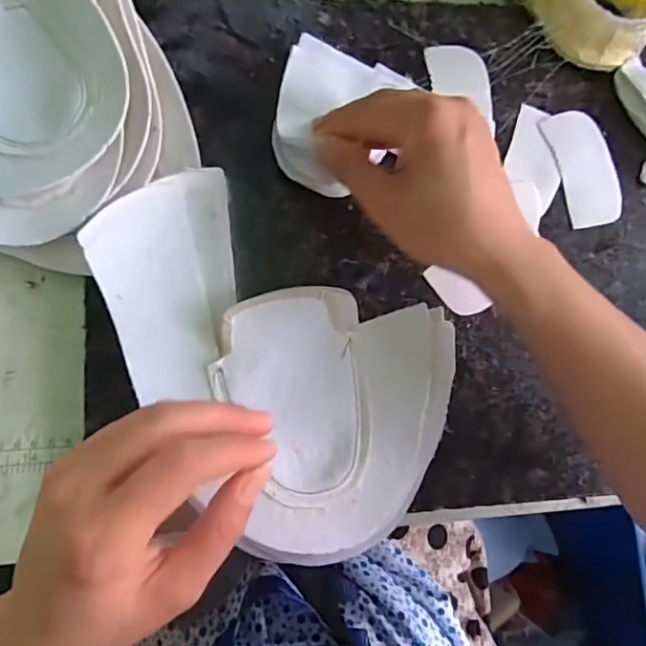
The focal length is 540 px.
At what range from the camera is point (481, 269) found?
27.4cm

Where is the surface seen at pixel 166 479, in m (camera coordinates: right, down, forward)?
(-0.059, 0.059, 0.203)

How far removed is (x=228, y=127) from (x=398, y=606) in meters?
0.376

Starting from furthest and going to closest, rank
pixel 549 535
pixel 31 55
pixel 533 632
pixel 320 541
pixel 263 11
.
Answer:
pixel 549 535 → pixel 533 632 → pixel 263 11 → pixel 31 55 → pixel 320 541

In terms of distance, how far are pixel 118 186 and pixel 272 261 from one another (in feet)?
0.334

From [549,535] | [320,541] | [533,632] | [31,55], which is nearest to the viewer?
[320,541]

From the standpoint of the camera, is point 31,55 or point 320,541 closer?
point 320,541

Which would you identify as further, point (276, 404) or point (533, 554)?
point (533, 554)

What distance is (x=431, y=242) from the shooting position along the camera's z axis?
28.1 cm

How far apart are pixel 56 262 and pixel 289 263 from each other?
14.4 cm

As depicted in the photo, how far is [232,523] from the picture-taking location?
226 millimetres

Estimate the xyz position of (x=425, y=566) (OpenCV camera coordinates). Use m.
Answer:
(0.089, 0.210, 0.464)

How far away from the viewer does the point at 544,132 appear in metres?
0.391

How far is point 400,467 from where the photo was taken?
310 mm

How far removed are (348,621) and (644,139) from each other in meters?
0.422

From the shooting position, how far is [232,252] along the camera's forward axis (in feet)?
1.119

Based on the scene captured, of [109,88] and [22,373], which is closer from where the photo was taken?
[109,88]

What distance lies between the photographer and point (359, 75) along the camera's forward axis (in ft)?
1.143

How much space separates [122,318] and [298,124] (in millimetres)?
161

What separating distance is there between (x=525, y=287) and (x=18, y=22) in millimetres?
334

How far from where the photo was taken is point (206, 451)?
0.700 ft

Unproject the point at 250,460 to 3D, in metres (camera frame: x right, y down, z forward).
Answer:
(-0.030, 0.058, 0.227)

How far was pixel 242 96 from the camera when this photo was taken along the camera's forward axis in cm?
36.5
